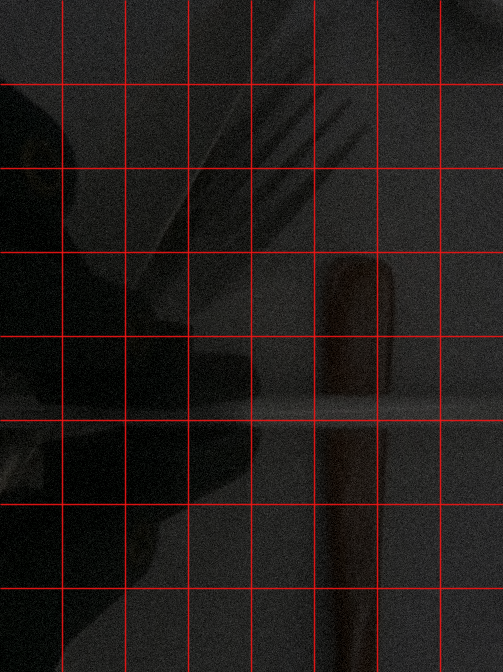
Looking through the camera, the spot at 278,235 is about one hundred eighteen millimetres away.
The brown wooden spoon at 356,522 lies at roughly one hundred six millimetres from the camera.
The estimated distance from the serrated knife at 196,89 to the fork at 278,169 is twenty-six millimetres.
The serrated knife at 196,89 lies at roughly one hundred five millimetres from the camera.
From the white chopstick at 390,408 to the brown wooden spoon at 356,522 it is twenty-six millimetres.
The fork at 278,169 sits one hundred twenty millimetres from the camera.
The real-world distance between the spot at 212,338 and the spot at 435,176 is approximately sixty-eight millimetres.
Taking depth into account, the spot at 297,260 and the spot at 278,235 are seven millimetres apart.
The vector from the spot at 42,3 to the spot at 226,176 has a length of fifty-seven millimetres.
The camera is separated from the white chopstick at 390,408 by one hundred eleven millimetres.
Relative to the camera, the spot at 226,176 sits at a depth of one hundred eighteen millimetres.
